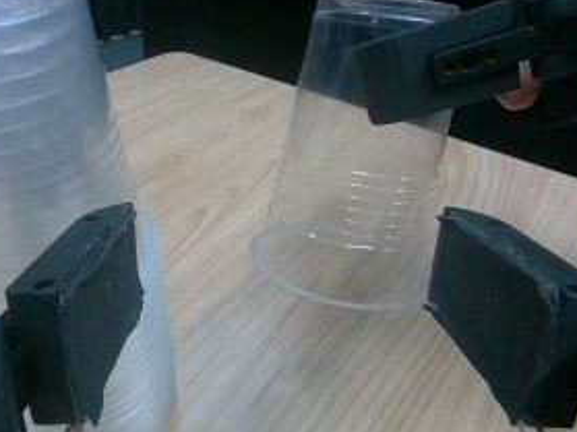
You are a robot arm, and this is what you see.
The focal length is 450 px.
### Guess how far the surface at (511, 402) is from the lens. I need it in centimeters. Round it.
8 centimeters

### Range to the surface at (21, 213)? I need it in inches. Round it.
4 inches

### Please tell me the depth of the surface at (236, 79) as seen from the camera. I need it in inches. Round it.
20 inches

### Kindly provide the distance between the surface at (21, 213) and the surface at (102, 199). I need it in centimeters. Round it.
2 centimeters

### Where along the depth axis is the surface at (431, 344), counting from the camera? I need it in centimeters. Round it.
23 centimeters

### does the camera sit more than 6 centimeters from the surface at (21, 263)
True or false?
true

